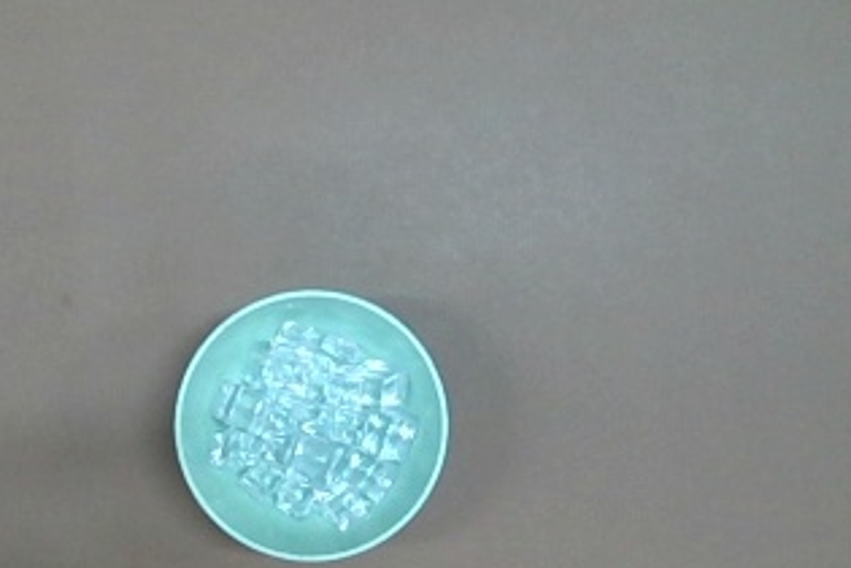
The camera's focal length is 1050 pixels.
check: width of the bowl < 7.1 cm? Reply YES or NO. NO.
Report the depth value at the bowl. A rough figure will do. 54 cm.
